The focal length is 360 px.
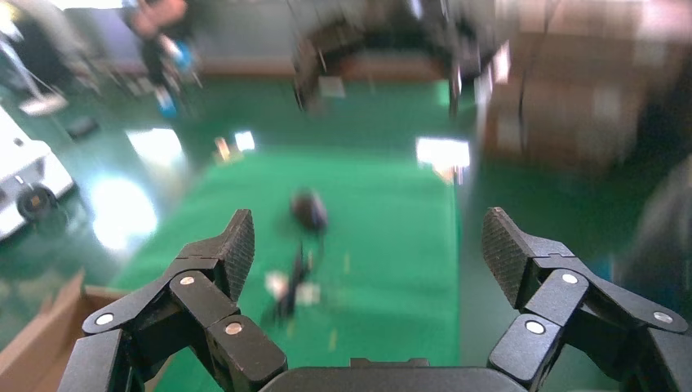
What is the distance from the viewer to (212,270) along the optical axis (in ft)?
0.376

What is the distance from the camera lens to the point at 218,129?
2.505ft

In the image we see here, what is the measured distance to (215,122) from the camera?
782 mm

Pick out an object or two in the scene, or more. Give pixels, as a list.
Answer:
- small black oval mouse (308, 211)
- green cloth (392, 212)
